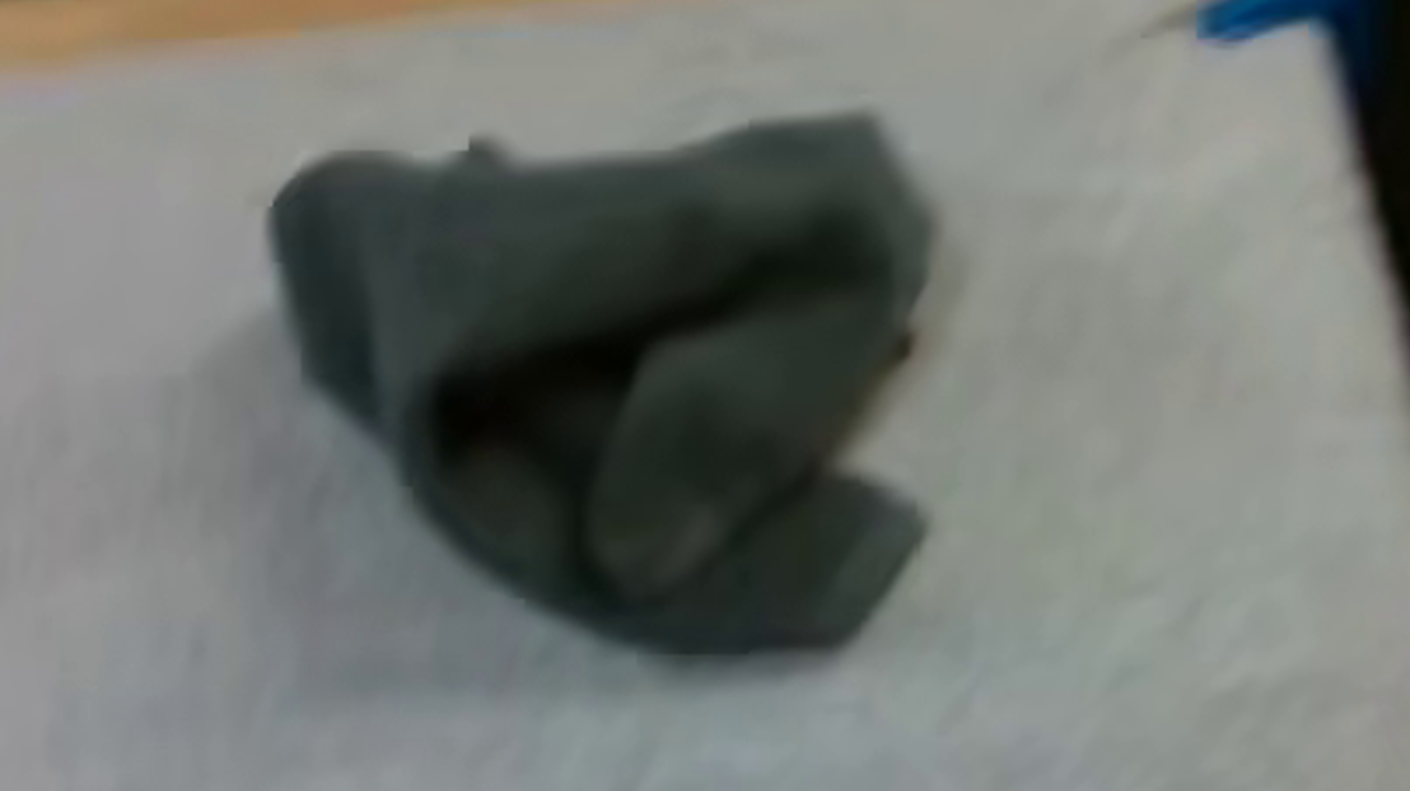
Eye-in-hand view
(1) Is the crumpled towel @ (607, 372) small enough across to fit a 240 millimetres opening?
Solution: yes
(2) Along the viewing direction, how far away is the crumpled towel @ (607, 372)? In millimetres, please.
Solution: 543 millimetres
